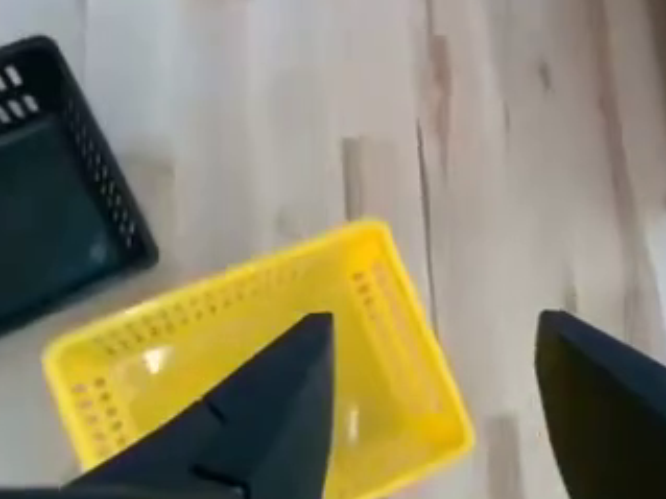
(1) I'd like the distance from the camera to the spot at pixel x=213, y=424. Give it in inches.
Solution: 2.8
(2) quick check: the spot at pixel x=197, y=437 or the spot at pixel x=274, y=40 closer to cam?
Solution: spot at pixel x=197, y=437
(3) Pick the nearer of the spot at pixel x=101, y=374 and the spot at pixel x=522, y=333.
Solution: spot at pixel x=101, y=374
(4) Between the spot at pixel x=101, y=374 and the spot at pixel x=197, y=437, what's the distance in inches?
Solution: 10.9
